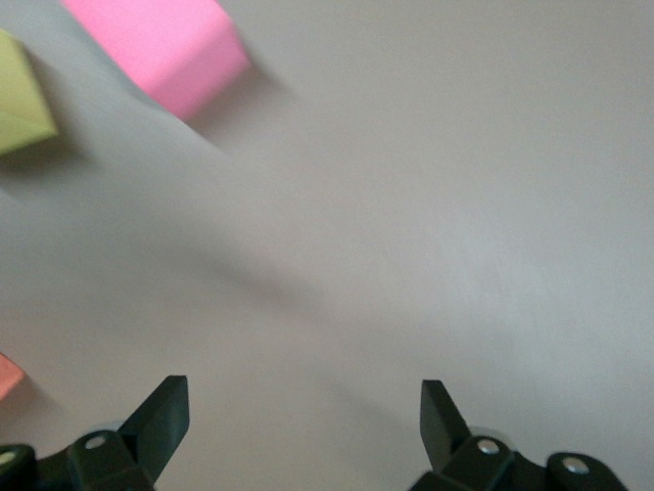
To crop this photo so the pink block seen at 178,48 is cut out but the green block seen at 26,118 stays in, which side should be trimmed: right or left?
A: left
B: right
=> B
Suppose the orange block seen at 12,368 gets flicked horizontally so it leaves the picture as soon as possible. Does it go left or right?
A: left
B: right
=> A
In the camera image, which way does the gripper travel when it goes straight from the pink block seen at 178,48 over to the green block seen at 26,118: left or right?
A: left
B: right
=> A
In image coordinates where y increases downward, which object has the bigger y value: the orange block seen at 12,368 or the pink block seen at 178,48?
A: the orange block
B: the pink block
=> A
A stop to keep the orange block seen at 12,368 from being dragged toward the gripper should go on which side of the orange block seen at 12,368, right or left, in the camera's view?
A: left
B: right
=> B
